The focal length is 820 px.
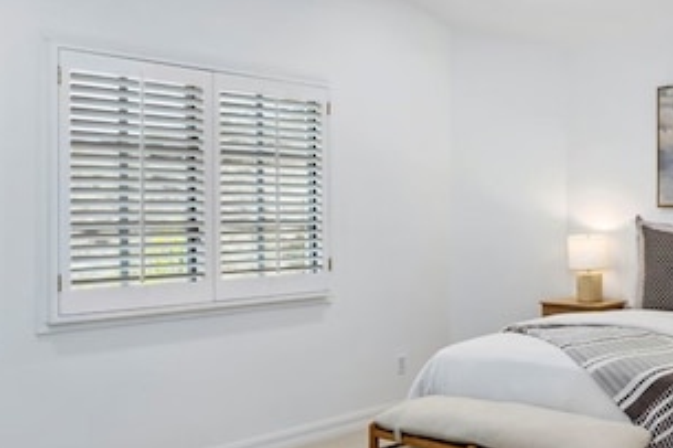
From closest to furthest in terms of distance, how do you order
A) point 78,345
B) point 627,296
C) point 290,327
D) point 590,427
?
1. point 590,427
2. point 78,345
3. point 290,327
4. point 627,296

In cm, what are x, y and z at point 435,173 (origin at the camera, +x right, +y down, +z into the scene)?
(64, -33, 528)

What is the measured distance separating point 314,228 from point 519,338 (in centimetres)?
142

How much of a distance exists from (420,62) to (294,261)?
1571mm

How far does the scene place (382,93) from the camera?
4948 millimetres

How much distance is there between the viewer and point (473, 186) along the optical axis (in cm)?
550

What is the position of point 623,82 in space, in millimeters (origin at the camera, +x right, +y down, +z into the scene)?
(1966, -975, 5420)

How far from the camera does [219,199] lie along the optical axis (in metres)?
4.20

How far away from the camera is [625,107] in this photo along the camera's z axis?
5408mm

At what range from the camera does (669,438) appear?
279 centimetres

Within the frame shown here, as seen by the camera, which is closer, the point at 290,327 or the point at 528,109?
the point at 290,327

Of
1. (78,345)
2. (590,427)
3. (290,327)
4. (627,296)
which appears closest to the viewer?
(590,427)

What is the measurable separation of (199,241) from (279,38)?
3.82 feet

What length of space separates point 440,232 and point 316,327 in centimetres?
116

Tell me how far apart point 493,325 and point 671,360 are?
2.51 m

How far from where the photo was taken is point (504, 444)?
9.39ft

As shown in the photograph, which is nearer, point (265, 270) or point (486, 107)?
point (265, 270)

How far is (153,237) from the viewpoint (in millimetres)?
3975

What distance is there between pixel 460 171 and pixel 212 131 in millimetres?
1904

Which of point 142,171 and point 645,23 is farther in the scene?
point 645,23

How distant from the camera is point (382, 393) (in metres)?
5.02

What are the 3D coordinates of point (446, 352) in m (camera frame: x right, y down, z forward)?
(0.50, 0.57, 3.67)

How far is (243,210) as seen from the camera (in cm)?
429
